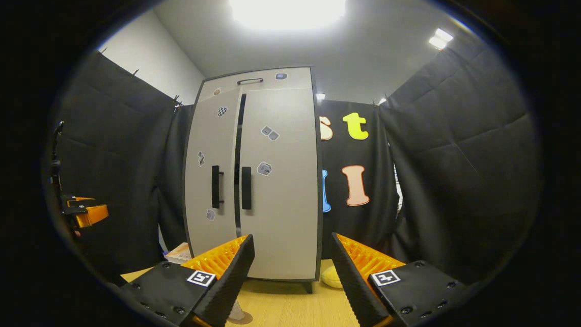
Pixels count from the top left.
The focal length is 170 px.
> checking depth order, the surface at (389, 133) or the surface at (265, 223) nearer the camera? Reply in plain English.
The surface at (265, 223), it seems.
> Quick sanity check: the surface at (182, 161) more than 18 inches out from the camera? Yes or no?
Yes.
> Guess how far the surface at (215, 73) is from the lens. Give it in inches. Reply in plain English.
About 93.0 inches from the camera.
